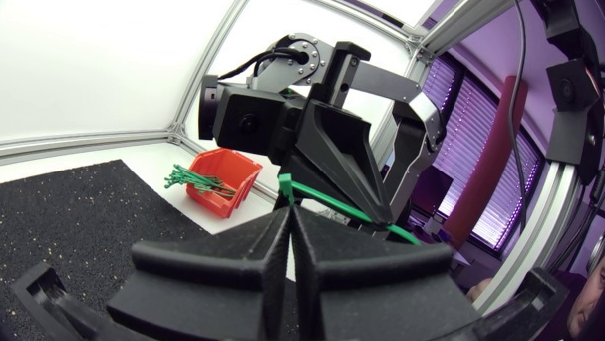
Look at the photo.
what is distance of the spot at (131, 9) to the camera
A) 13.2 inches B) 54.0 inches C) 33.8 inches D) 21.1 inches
A) 13.2 inches

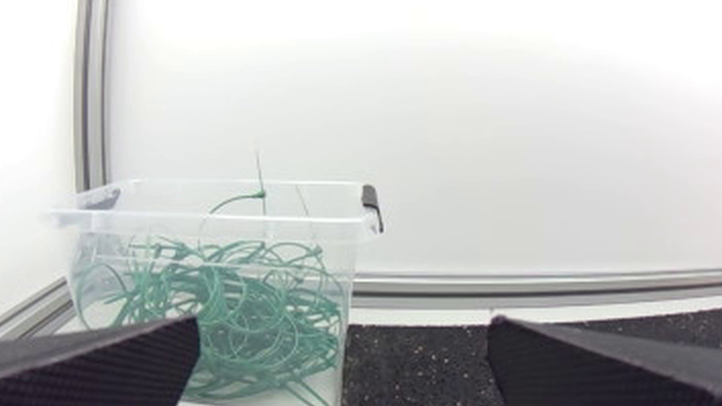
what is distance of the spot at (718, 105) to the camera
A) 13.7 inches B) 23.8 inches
B) 23.8 inches

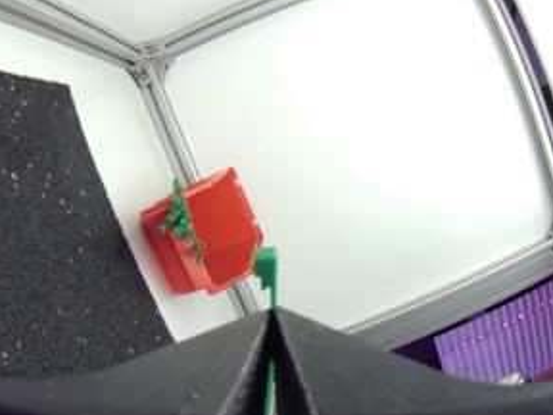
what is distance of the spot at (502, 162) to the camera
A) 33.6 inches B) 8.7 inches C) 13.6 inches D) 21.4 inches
A) 33.6 inches

